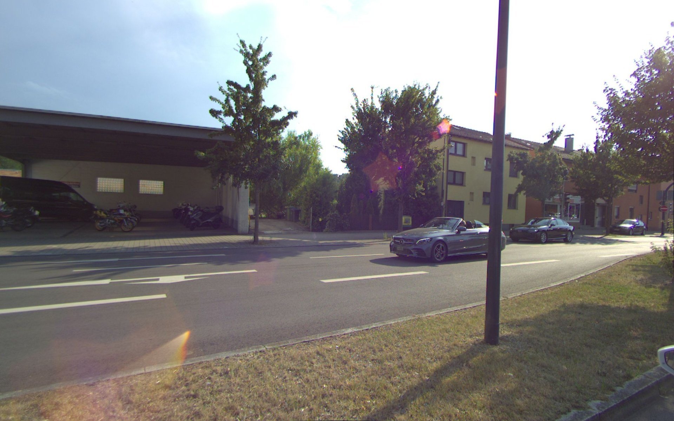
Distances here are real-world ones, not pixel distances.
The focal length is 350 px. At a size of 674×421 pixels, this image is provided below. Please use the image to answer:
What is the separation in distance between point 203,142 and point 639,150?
20.1m

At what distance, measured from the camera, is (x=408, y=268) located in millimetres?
8852

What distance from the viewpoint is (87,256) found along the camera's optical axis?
32.9ft

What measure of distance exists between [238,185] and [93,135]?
318 inches

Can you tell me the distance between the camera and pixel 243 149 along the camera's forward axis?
1459 cm

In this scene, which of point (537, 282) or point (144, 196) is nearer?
point (537, 282)

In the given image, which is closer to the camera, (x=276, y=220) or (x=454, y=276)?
(x=454, y=276)

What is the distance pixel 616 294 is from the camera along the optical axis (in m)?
5.95

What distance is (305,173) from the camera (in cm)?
2728

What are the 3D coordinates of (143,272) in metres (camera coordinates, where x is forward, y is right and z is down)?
(7.72, -4.38, 1.28)

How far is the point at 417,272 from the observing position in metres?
8.31

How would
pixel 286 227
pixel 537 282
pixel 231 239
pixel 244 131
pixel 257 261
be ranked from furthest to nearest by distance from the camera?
pixel 286 227
pixel 231 239
pixel 244 131
pixel 257 261
pixel 537 282

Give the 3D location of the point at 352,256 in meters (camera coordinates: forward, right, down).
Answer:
(10.93, 0.41, 1.34)

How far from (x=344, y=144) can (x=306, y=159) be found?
10.4 metres

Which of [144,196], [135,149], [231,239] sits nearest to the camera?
[231,239]

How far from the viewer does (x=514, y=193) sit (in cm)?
3122

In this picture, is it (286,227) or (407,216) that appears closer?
(286,227)

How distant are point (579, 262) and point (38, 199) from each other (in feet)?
95.0

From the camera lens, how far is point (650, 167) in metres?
7.47

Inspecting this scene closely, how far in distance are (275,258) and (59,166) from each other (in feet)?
99.2

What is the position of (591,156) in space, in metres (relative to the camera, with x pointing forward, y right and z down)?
(30.13, 21.96, -4.76)

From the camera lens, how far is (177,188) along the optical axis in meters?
33.9

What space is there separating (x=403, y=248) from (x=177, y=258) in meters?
7.07
